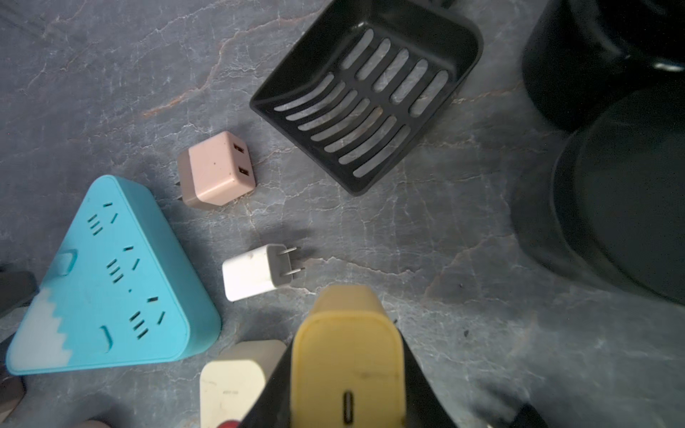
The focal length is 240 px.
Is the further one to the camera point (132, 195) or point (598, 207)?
point (132, 195)

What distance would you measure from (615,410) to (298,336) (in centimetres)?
16.2

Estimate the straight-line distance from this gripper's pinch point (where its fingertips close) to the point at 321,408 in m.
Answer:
0.032

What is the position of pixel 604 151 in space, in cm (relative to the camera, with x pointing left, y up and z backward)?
(-8.9, 1.8, -8.2)

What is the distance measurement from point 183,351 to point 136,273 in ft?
0.207

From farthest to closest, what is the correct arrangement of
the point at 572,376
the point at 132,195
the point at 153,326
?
1. the point at 132,195
2. the point at 153,326
3. the point at 572,376

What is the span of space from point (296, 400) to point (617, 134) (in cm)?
12.9

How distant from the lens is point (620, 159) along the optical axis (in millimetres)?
80

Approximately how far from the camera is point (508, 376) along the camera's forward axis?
0.128 metres

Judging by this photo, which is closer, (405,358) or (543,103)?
(405,358)

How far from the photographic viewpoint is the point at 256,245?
181 mm

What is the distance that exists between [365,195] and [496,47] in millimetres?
120

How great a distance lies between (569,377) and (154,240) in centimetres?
26.7

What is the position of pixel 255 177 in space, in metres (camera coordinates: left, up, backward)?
(0.069, 0.024, -0.189)

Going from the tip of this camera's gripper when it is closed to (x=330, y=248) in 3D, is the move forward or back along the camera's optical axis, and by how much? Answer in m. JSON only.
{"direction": "forward", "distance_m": 0.069}

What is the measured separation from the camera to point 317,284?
0.536 feet

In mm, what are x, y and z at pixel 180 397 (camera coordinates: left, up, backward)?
(122, -131, -180)

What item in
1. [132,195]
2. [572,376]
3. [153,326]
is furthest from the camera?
[132,195]

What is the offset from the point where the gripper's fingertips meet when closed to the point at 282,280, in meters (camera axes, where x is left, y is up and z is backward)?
(0.040, 0.008, -0.060)

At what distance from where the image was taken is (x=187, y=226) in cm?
20.1

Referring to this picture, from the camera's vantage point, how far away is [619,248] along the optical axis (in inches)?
3.02

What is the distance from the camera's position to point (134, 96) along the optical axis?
0.239 metres

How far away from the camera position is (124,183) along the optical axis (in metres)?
0.192

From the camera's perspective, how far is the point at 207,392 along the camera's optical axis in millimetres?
144

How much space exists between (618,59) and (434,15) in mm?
89

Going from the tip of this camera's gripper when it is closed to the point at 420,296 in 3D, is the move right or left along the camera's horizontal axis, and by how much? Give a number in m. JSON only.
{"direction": "right", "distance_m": 0.046}
